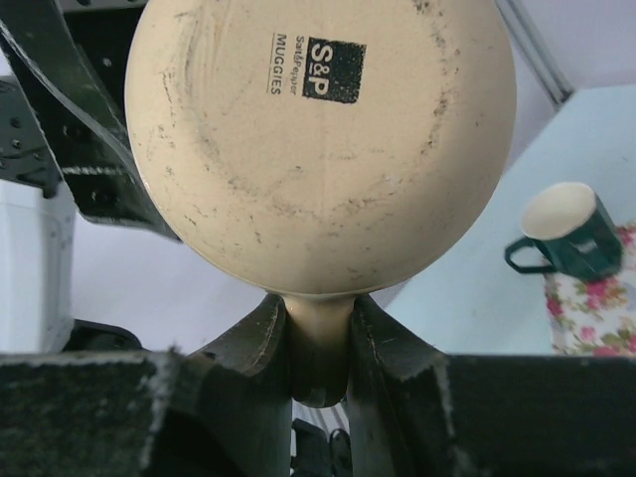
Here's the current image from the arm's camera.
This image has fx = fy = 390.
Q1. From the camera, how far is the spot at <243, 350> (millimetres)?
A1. 79 mm or so.

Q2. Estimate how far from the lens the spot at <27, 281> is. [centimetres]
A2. It's about 30.1 cm away.

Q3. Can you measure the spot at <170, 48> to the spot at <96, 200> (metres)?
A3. About 0.124 m.

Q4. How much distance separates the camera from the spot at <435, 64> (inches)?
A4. Around 3.1 in.

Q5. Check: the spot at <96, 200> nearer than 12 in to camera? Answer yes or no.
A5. yes

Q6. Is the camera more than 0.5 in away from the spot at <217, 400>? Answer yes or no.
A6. yes

